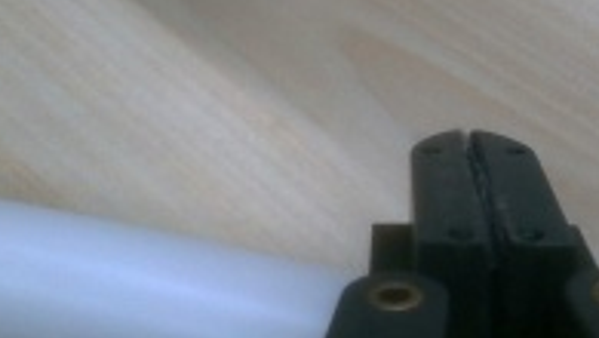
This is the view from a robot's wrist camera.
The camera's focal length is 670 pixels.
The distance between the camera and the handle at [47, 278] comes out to 0.116 m.
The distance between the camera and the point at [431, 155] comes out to 0.097 m.
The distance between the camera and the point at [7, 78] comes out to 0.156 m.
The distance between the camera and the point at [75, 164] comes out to 0.146 m.
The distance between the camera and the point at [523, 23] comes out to 0.152 m.
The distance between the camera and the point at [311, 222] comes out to 0.136 m.
